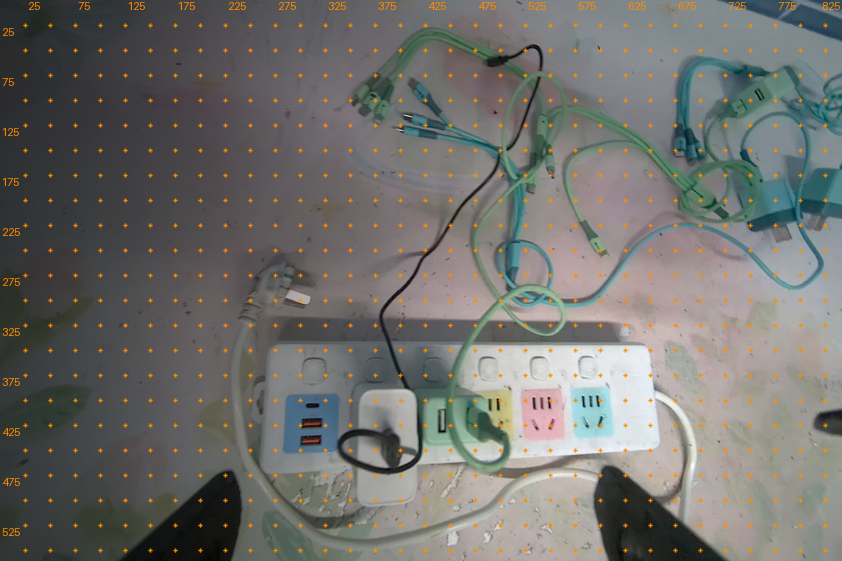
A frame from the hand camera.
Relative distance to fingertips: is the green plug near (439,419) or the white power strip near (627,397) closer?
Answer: The green plug.
